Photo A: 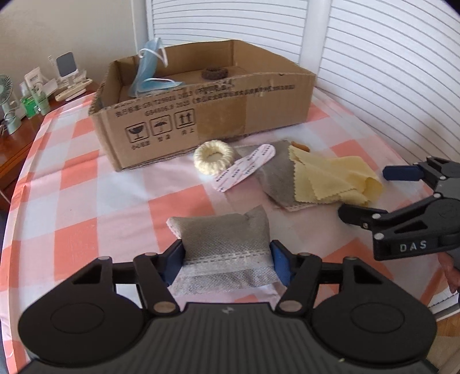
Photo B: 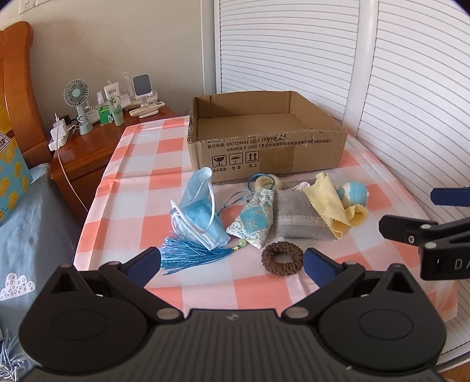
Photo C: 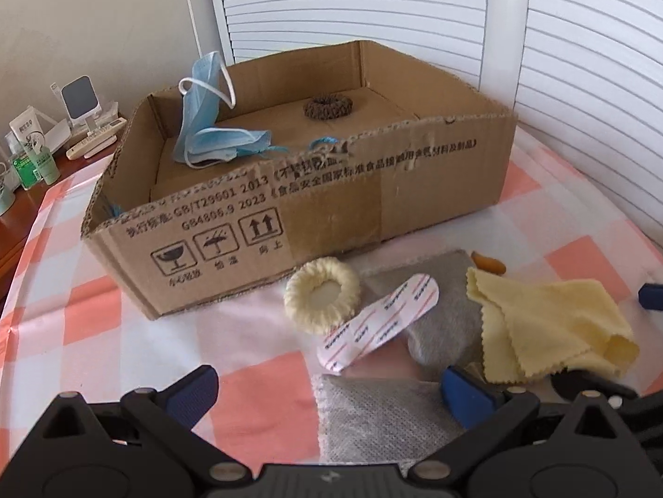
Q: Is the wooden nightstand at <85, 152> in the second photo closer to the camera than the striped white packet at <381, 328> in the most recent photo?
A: No.
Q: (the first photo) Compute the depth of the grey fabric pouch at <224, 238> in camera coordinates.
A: Around 14.0 cm.
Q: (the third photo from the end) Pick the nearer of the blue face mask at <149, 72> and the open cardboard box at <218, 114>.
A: The open cardboard box.
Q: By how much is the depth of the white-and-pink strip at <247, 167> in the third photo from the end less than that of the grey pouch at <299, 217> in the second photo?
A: 6.4 cm.
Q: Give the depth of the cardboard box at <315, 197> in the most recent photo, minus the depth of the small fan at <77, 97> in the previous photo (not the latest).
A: -40.6 cm.
